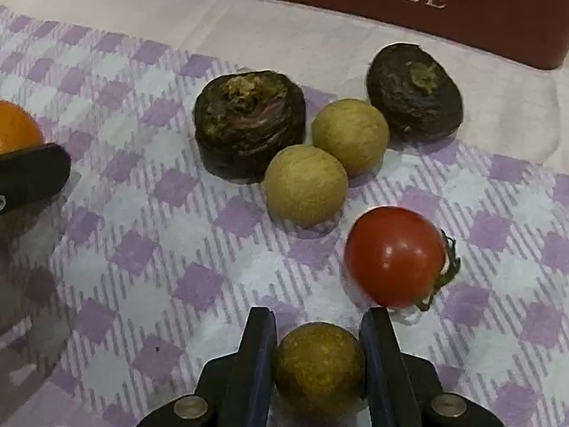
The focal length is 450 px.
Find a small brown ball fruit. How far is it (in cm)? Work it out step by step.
Location: (349, 129)
Opposite edges: (324, 107), (381, 159)
Size in the image = √((381 − 324)² + (159 − 107)²) = 77 px
Real size ≈ 2.4 cm
Depth = focal length × real size / size in the image = 450 × 2.4 / 77 = 14.0 cm
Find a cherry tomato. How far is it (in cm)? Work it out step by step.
Location: (393, 253)
Opposite edges: (355, 223), (437, 290)
Size in the image = √((437 − 355)² + (290 − 223)²) = 106 px
Real size ≈ 2.9 cm
Depth = focal length × real size / size in the image = 450 × 2.9 / 106 = 12.3 cm
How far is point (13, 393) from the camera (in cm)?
11.7
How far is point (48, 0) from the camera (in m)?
0.205
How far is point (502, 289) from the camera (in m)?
0.131
